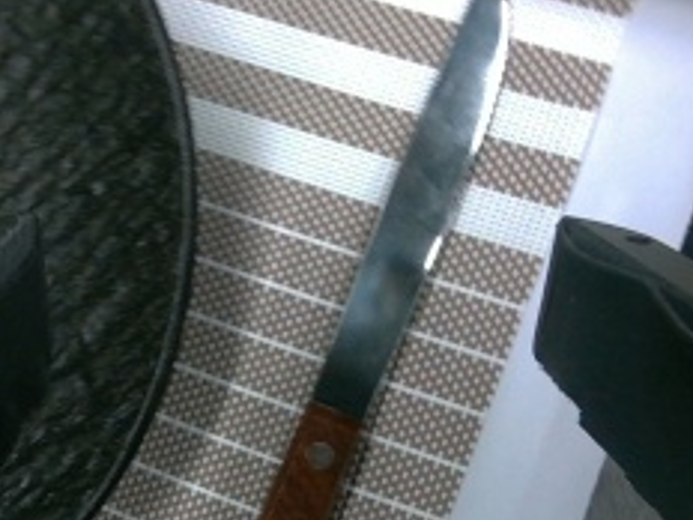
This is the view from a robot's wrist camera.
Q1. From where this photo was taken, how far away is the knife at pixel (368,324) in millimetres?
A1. 146 mm

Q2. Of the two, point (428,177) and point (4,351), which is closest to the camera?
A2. point (4,351)

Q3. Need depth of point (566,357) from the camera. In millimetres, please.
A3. 104 mm

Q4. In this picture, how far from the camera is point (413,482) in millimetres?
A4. 148 mm

